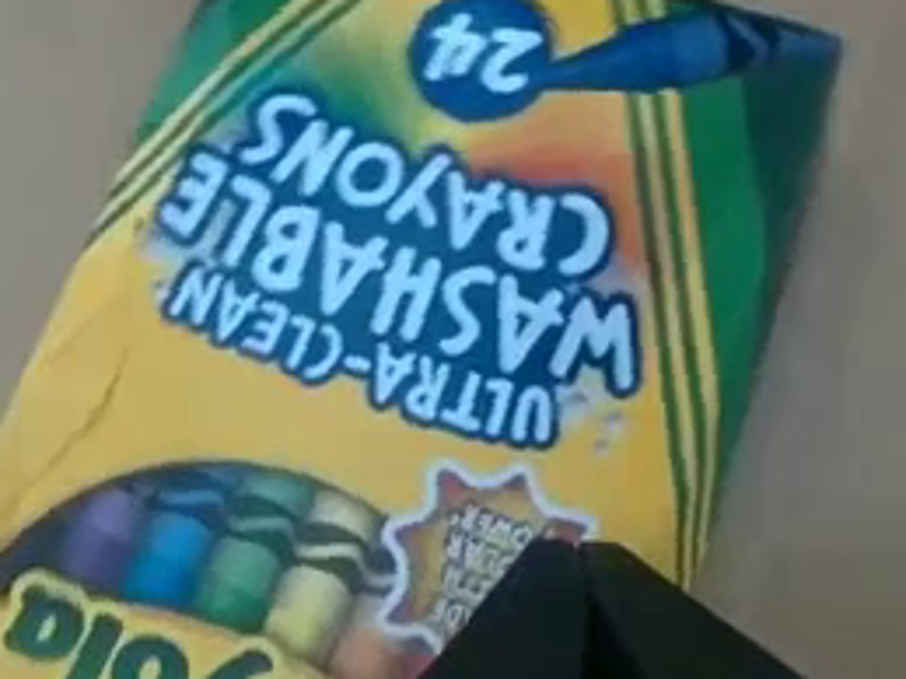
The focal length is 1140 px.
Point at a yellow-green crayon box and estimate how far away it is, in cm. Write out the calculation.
Location: (393, 365)
Endpoints: (93, 238), (708, 524)
Size in pixels = √((708 - 93)² + (524 - 238)²) = 678 px
Real size ≈ 7.3 cm
Distance from the camera = focal length · real size / size in pixels = 1140 · 7.3 / 678 = 12.3 cm
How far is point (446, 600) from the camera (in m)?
0.111
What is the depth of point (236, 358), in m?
0.119
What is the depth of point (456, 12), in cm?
12.4
